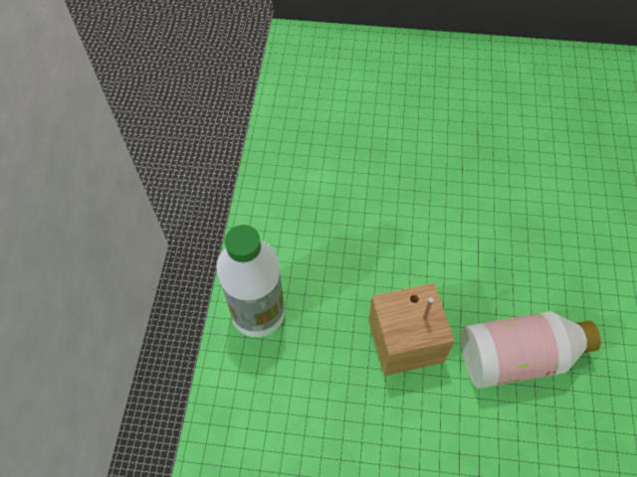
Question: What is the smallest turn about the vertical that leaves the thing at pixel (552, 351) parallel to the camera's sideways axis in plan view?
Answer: about 10°

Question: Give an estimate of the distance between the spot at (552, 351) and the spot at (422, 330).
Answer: about 12.0 cm

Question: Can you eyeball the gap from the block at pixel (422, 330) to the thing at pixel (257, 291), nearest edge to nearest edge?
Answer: about 8.7 cm

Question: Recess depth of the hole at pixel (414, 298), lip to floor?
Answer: about 1.5 cm

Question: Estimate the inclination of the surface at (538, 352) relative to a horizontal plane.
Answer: about 30°

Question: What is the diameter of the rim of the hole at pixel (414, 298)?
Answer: about 0.9 cm

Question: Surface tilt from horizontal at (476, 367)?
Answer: about 90°

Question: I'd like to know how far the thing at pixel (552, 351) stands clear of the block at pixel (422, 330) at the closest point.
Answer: about 2.0 cm

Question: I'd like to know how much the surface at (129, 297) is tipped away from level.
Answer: about 90°

